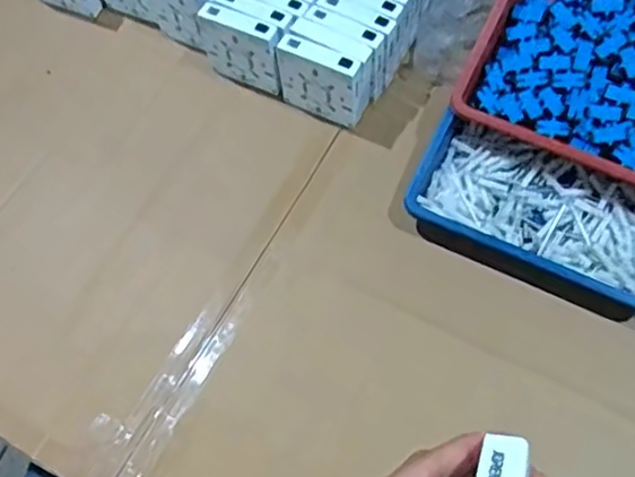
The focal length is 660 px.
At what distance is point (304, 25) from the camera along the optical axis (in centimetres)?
65.5

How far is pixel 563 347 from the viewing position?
589mm

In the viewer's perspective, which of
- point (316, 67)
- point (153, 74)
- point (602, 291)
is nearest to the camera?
point (602, 291)

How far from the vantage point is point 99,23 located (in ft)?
2.609

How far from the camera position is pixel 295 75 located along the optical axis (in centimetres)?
67.3

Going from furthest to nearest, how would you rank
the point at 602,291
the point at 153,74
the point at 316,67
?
the point at 153,74, the point at 316,67, the point at 602,291

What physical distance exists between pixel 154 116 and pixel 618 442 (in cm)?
56.2

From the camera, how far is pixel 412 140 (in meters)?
0.688

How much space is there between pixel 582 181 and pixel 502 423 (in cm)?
23.4

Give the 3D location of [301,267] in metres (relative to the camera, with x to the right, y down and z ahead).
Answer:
(-0.016, 0.028, 0.635)

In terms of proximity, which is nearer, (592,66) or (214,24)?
(592,66)

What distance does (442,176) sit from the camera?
638 mm

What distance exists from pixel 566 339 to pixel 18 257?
0.533 metres

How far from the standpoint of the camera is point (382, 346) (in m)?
0.613

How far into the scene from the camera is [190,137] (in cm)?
72.8

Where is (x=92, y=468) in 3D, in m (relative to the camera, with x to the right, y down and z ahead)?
(-0.191, 0.195, 0.563)

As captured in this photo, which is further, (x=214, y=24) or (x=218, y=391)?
(x=214, y=24)

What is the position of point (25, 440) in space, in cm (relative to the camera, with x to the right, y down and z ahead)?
(-25.6, 17.7, 58.3)

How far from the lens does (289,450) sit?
0.574 metres

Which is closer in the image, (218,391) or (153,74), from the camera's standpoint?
(218,391)

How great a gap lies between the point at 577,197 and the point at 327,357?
27.5 centimetres

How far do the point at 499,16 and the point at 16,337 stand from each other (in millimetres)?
547

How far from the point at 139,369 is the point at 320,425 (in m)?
0.171
